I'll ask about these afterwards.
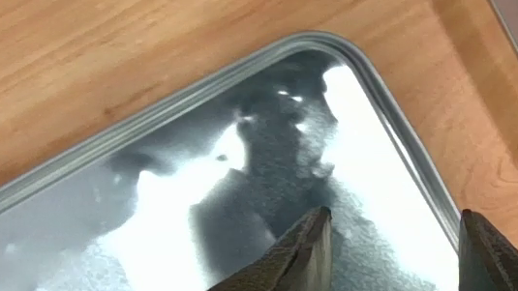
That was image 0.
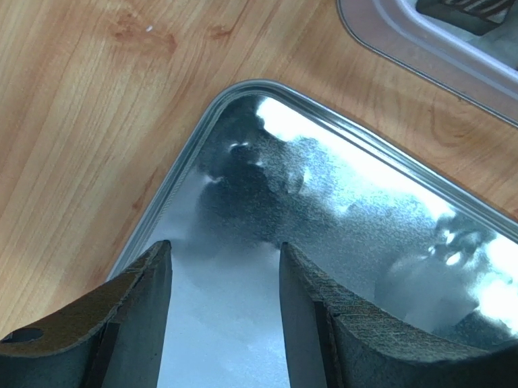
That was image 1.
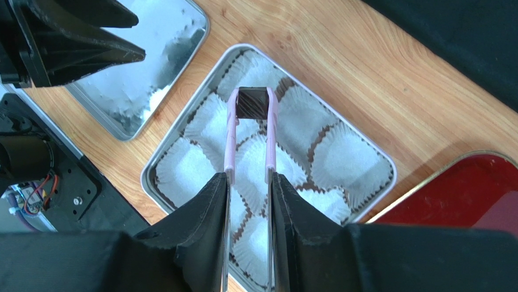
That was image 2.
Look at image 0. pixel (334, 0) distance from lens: 8.3 inches.
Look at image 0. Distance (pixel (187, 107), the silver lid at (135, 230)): 1.7 inches.
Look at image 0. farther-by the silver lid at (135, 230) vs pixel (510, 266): 4.7 inches.
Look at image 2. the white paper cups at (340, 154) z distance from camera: 10.9 inches.
